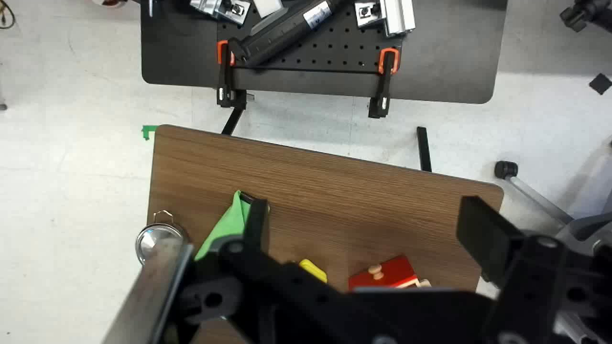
### How far does the camera sit from the point at (503, 175)?
Close to 1.24 m.

### How far is the point at (176, 188) from me, looking through this camera?
Somewhere near 0.67 m.

### Are the camera and the point at (69, 203) separated by more than 1 m?
Yep.

### How far from the camera would you say the point at (162, 46) is?
The point at (162, 46) sits about 0.63 m away.

### Give me the direct distance from the point at (109, 279) to the point at (498, 169).
Around 1.58 m, point to point.

### Quick one: depth of the point at (340, 106)?
About 1.29 m.

### i need the depth for the point at (109, 279)
Roughly 1.45 m.

